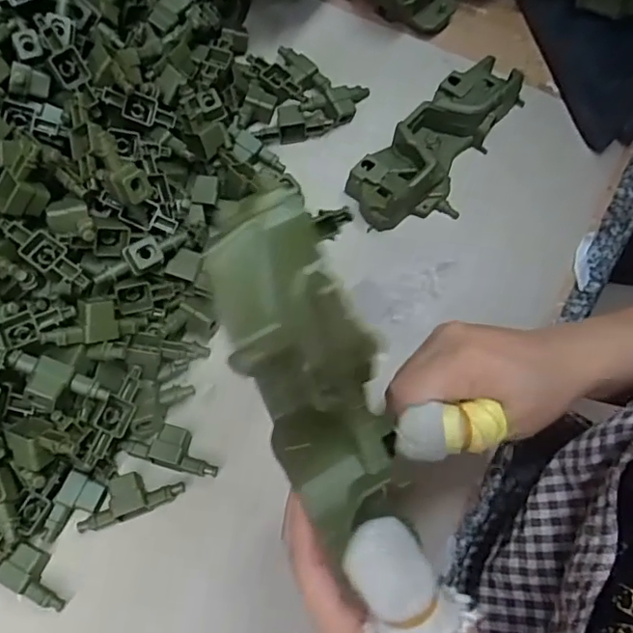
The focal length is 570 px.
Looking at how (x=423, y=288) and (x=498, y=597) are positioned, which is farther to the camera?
(x=423, y=288)

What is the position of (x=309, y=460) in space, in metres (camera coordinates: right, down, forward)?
(-0.003, 0.059, 0.232)

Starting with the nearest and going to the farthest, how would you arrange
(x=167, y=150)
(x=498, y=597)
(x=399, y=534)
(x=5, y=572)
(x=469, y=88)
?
(x=399, y=534) < (x=5, y=572) < (x=498, y=597) < (x=167, y=150) < (x=469, y=88)

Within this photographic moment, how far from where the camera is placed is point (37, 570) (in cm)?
34.2

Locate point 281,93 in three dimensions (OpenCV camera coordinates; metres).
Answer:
(-0.030, -0.189, 0.486)

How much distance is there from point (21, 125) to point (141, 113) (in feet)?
0.27

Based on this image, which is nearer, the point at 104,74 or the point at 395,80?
the point at 104,74

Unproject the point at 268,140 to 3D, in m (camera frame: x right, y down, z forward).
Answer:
(-0.040, -0.146, 0.476)

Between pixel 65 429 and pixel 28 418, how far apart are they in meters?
0.03

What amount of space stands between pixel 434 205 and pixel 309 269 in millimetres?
295

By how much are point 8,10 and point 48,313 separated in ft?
0.71

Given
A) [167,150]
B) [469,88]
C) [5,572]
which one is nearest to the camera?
[5,572]

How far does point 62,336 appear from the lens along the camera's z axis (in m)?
0.34

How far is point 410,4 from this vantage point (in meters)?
0.51

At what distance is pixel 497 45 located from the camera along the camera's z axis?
538 mm

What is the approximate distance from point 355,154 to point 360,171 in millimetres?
41

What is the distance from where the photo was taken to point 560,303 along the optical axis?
0.45m

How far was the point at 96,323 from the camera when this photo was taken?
1.142ft

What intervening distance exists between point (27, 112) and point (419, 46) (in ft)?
1.11

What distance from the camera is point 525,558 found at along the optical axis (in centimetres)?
35.9

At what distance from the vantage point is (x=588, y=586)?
0.27 metres

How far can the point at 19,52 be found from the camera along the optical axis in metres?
0.38

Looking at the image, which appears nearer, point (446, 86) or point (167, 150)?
point (167, 150)
